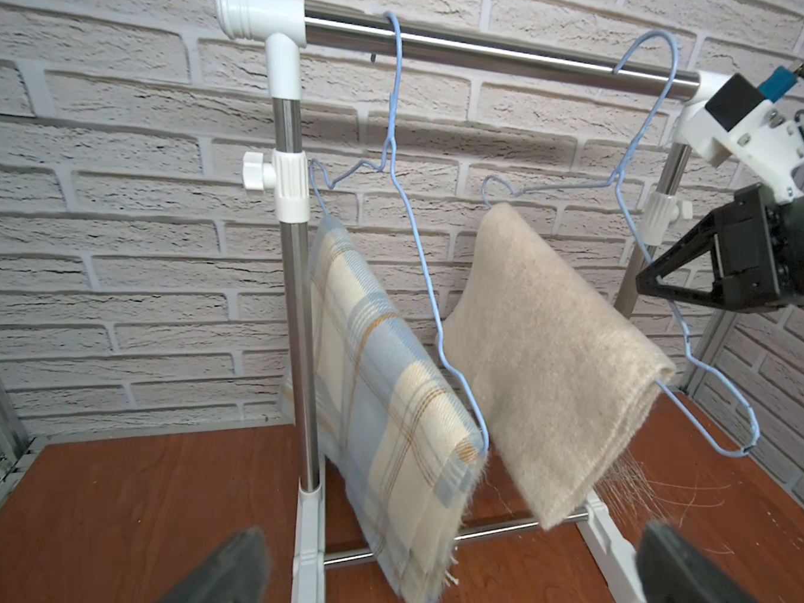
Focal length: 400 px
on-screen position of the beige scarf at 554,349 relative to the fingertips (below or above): Above.
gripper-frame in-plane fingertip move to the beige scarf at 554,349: 3.2 inches to the right, 3.3 inches down.
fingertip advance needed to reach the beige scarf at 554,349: 8.6 inches.
